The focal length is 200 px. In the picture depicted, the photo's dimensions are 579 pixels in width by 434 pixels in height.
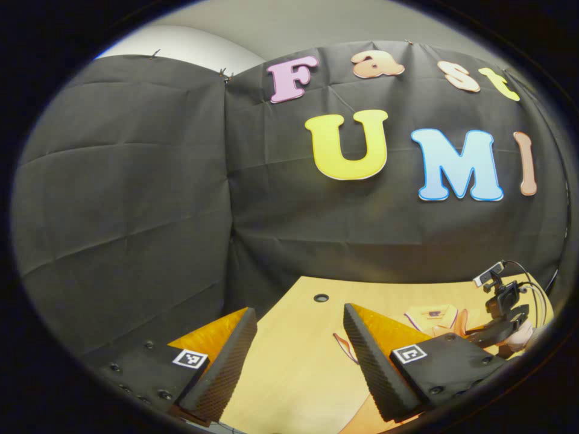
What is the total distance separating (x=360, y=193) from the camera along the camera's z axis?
0.779 meters

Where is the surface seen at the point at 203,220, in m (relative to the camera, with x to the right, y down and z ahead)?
(-0.450, 0.018, 0.940)

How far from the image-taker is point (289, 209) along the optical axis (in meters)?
0.940

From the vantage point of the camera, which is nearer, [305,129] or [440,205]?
[440,205]

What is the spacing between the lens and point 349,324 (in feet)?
0.383

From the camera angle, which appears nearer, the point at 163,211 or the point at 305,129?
the point at 163,211

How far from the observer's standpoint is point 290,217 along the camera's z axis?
940mm

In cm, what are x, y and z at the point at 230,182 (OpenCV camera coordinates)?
(-36.5, -24.2, 112.9)

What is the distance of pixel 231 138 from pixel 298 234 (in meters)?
0.837

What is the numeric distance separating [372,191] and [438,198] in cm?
29.5

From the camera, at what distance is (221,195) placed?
1.078 m

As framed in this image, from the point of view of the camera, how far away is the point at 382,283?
2.373 ft

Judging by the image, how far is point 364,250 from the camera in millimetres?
776

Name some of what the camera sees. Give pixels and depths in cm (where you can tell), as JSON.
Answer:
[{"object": "table", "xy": [297, 374]}, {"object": "shirt", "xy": [435, 318], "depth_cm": 40.4}]

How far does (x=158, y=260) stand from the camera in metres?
0.679

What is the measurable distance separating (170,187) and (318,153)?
733 mm

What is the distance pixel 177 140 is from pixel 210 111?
445 millimetres
